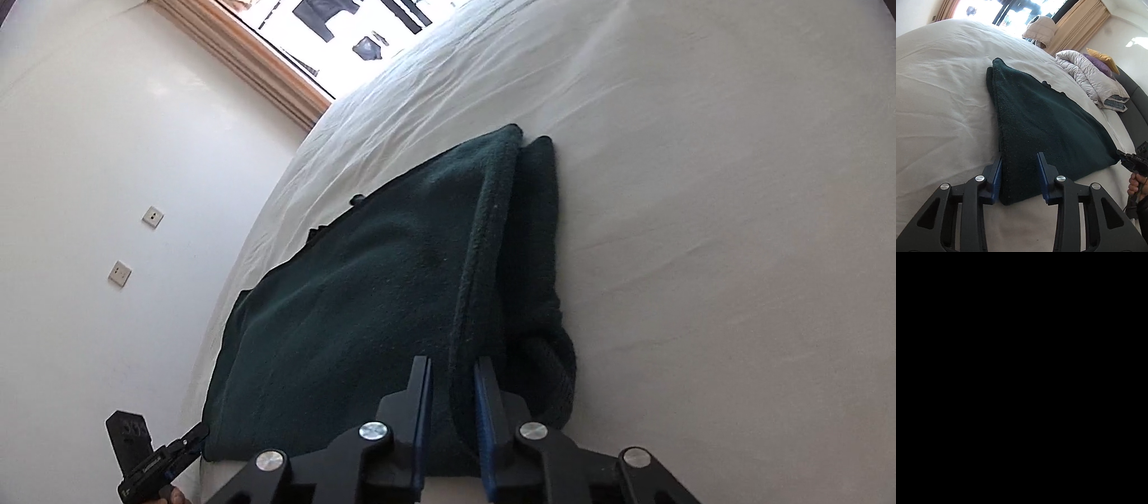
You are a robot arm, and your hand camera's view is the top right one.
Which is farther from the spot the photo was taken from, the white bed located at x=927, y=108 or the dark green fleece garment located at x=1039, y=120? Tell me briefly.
Farther: the dark green fleece garment
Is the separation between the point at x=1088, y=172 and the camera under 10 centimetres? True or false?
False
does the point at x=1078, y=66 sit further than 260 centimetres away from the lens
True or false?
False
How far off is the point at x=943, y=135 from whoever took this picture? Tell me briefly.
Around 9.9 centimetres.
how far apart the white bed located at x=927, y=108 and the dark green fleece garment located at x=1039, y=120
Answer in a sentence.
That's roughly 15.8 centimetres.
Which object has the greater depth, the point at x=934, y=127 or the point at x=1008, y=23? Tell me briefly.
The point at x=1008, y=23, by depth.
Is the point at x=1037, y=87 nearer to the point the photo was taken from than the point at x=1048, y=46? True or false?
True
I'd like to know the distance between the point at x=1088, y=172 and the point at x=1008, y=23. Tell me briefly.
366.1 centimetres or so.
